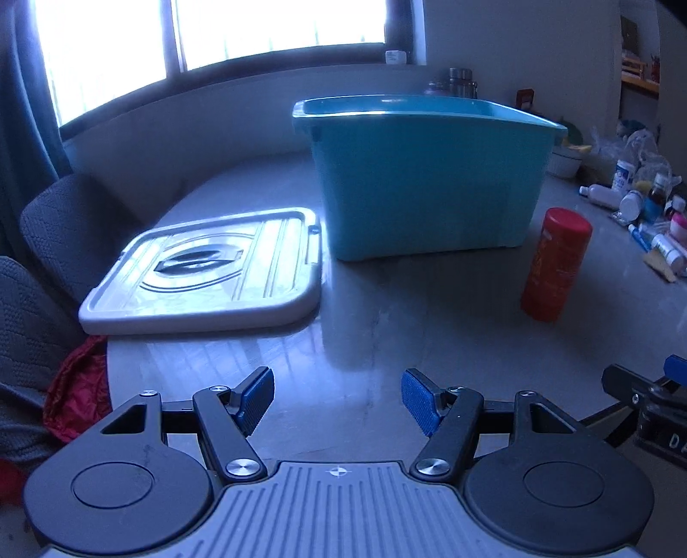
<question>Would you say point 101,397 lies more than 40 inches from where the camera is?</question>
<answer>No.</answer>
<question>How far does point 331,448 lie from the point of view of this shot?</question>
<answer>Roughly 8.1 inches.</answer>
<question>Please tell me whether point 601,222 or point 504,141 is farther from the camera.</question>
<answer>Point 601,222.</answer>
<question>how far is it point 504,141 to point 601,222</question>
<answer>Roughly 14.2 inches.</answer>
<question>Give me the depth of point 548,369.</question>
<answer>Roughly 9.2 inches.</answer>
